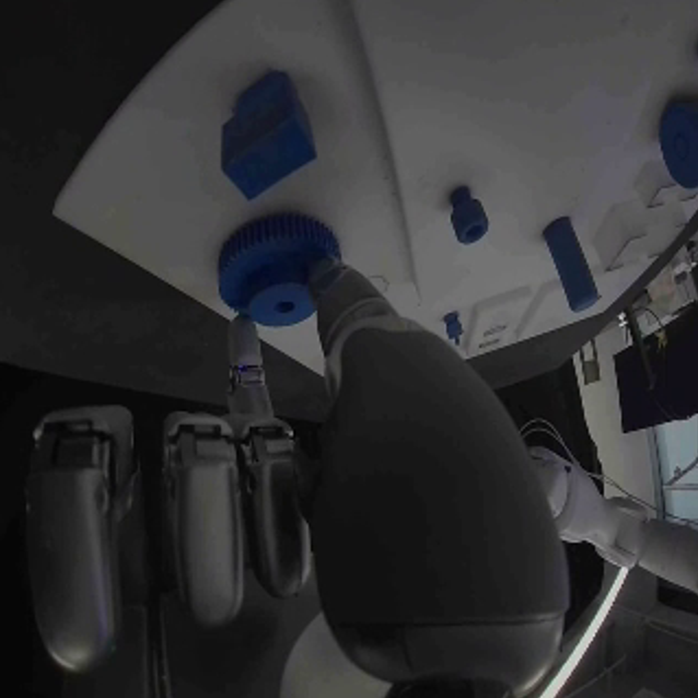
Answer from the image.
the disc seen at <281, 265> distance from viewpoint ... 120 millimetres.
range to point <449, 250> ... 141 millimetres.
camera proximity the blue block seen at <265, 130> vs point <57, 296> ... The blue block seen at <265, 130>.
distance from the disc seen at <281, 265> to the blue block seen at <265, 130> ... 60 millimetres.
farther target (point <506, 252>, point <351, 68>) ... Point <506, 252>.
